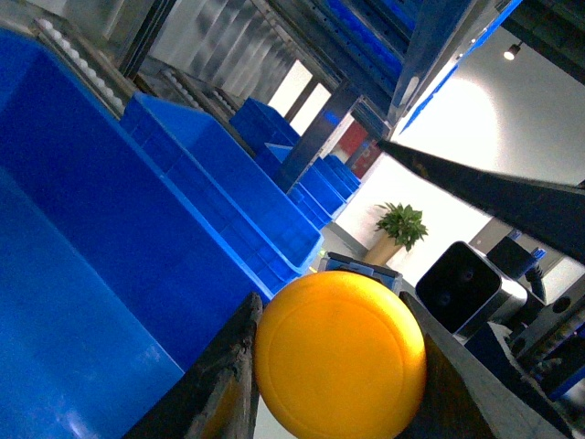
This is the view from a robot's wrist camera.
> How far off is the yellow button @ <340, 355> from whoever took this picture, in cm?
I'd estimate 8 centimeters.
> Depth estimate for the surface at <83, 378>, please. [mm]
Close to 390 millimeters.
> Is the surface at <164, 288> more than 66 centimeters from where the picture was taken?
Nope.
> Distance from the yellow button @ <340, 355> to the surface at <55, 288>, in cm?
Roughly 48 centimeters in a straight line.
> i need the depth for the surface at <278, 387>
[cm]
Around 8 centimeters.
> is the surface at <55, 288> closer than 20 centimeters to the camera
Nope.
